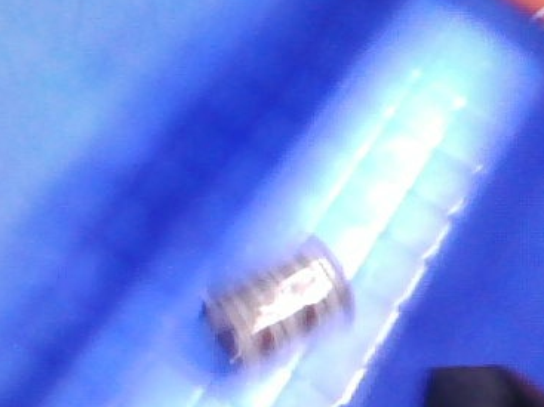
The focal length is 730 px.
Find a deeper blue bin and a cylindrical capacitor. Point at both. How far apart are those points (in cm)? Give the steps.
Deeper blue bin: at (20, 120), depth ≈ 31.2 cm
Cylindrical capacitor: at (257, 317), depth ≈ 27.7 cm
Difference in the image plane ≈ 12.6 cm
Depth difference = 31.2 - 27.7 = 3.5 cm
Distance = sqrt(difference in the image plane^2 + depth difference^2) = sqrt(12.6^2 + 3.5^2) = 13.1 cm
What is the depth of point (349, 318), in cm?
29.1
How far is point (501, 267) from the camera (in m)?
0.305
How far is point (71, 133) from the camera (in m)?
0.314
